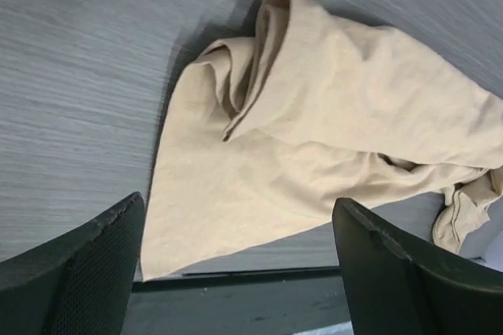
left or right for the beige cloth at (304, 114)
right
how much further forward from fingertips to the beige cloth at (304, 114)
12.3 cm
